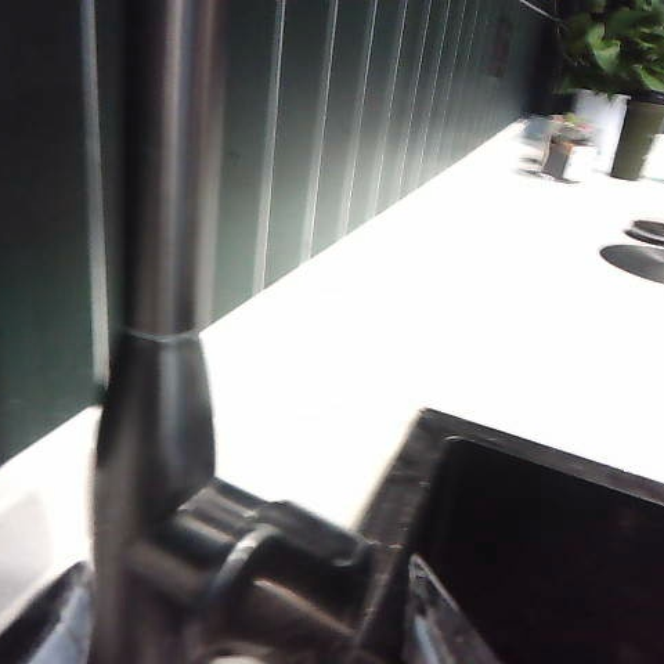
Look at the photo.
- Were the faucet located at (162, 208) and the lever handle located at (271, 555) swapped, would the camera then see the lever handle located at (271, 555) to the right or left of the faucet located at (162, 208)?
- left
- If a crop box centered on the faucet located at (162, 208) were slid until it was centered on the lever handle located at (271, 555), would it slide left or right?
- right
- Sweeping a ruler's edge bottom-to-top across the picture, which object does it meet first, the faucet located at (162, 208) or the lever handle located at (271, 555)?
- the lever handle
